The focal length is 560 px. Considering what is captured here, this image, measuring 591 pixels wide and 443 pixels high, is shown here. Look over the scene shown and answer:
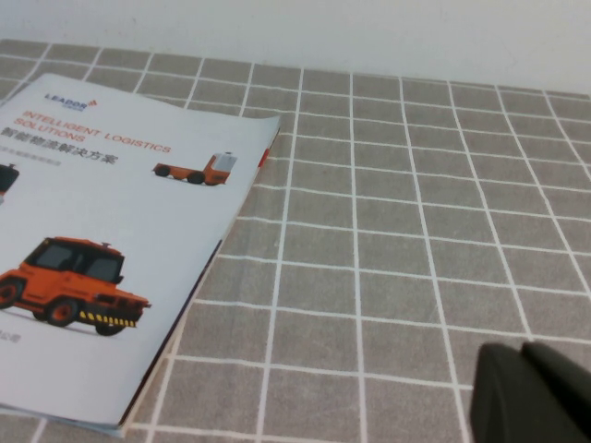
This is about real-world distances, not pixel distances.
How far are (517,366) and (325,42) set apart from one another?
480mm

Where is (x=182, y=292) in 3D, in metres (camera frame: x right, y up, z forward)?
(-0.062, -0.033, 0.313)

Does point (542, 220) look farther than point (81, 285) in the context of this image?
Yes

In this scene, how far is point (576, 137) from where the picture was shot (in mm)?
496

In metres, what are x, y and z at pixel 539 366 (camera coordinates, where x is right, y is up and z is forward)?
(0.044, -0.024, 0.102)

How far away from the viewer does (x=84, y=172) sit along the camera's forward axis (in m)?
0.39

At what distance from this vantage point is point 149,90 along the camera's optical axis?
490mm

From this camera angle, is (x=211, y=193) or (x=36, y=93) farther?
(x=36, y=93)

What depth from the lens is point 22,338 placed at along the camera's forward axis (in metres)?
0.28

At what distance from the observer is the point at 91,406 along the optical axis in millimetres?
255

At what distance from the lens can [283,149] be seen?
441 mm

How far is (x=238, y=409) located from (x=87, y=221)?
162mm

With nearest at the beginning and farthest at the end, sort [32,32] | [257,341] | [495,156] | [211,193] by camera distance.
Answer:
1. [257,341]
2. [211,193]
3. [495,156]
4. [32,32]

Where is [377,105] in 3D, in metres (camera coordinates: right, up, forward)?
(0.076, 0.117, 0.510)

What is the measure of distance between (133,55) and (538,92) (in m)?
0.40

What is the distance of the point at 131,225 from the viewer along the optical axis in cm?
35.2

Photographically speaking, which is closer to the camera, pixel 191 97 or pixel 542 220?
pixel 542 220

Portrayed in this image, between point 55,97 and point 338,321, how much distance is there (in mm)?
310

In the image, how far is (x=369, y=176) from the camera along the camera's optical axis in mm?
422

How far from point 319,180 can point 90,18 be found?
0.29 metres

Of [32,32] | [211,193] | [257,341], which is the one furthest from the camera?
[32,32]

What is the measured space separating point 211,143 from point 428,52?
0.790 feet

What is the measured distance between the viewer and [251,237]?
356 millimetres
